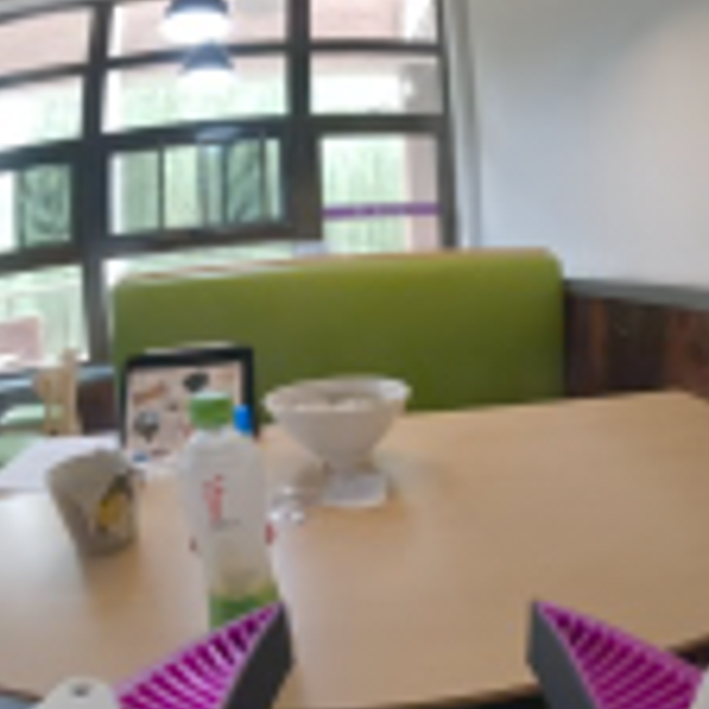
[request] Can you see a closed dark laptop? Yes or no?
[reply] No
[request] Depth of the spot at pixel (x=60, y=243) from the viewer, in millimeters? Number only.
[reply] 2940
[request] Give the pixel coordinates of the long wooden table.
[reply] (x=553, y=547)
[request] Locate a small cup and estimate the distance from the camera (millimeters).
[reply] (x=91, y=496), 485 millimetres
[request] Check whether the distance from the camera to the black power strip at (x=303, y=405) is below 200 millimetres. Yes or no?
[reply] No black power strip visible
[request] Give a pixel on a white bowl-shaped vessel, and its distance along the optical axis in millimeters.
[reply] (x=338, y=427), 671 millimetres
